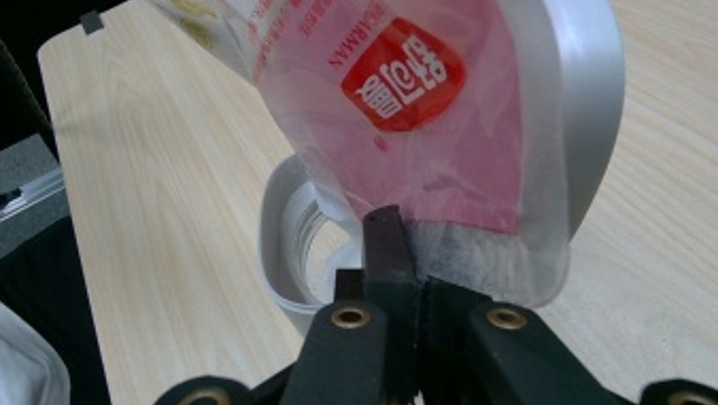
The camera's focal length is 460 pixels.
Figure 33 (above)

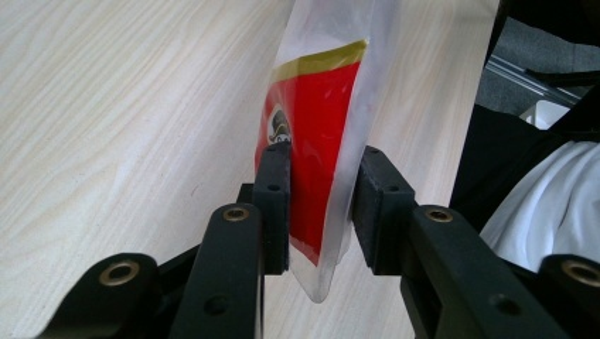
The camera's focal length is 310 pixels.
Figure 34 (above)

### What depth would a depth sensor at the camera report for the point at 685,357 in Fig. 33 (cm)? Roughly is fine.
21cm

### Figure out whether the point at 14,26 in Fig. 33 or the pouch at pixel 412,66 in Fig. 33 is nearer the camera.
The pouch at pixel 412,66 in Fig. 33

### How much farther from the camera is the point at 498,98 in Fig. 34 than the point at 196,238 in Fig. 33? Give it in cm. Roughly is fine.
83cm

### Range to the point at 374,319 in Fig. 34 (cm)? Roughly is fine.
20cm

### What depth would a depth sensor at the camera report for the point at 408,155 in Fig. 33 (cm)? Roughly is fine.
11cm

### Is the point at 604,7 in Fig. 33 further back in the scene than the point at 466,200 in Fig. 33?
No

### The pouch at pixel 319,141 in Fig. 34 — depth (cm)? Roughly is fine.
9cm

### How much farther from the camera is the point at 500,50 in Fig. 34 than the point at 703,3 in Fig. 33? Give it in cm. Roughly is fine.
89cm

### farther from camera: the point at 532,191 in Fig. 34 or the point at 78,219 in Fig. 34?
The point at 532,191 in Fig. 34

